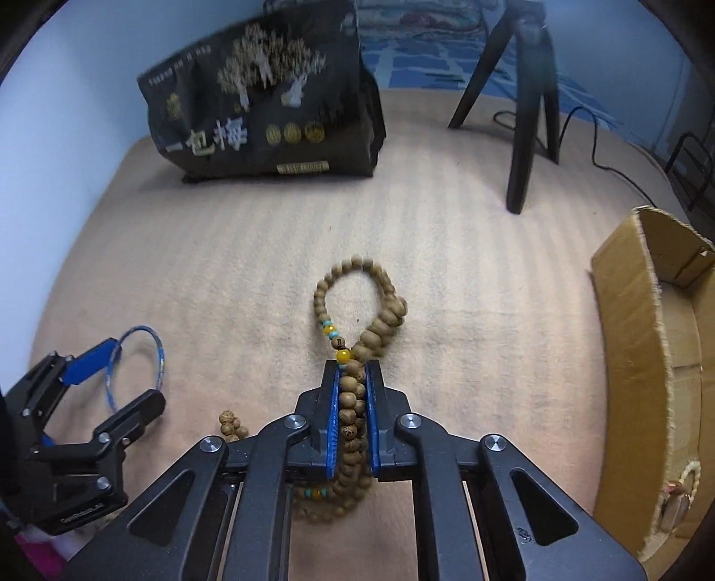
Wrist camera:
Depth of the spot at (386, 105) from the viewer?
10.8 inches
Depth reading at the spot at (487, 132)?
9.1 inches
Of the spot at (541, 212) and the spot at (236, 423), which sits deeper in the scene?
the spot at (541, 212)
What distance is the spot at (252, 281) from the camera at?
6.9 inches
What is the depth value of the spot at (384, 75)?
14.3 inches
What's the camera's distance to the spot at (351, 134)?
6.8 inches
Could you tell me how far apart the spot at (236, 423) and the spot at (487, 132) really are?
13.3 inches
